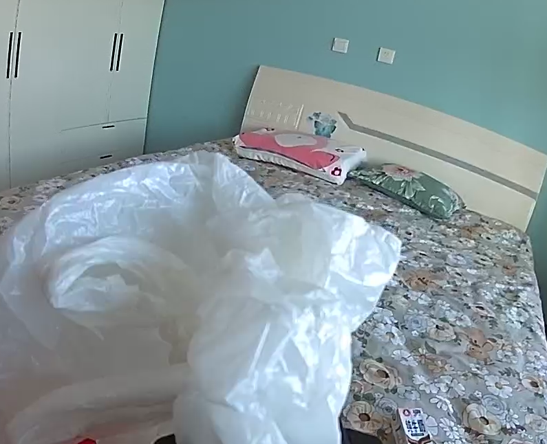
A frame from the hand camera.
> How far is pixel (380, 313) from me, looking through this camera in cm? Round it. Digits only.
101
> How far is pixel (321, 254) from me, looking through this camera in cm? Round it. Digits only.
9
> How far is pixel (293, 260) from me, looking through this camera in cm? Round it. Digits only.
9
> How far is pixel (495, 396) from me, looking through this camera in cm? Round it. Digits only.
76
